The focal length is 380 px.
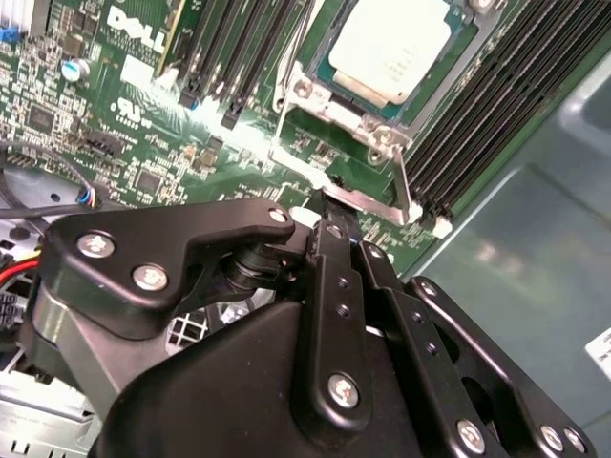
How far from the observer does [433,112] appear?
0.186 metres

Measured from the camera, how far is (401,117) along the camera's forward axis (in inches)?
7.39

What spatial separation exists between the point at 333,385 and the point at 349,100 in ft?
0.483

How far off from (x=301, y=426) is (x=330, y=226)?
7.9 centimetres

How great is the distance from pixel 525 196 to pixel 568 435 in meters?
0.127

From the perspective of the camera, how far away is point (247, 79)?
17.7cm

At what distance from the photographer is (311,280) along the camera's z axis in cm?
9.5

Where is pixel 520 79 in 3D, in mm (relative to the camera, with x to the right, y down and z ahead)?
(103, -70, 178)

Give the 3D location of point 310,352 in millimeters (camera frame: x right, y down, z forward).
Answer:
(1, 23, 69)

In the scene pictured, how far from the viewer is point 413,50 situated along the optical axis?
165mm

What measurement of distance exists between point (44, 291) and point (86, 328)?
0.037 feet

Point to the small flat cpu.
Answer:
(391, 48)

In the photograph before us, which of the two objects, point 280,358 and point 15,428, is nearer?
point 280,358

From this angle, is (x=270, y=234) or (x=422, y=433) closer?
(x=422, y=433)

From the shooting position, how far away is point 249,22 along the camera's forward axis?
0.538 ft

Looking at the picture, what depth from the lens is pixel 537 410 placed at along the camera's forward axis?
0.086m

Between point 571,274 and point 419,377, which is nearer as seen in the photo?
point 419,377

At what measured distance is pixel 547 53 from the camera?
0.171 m
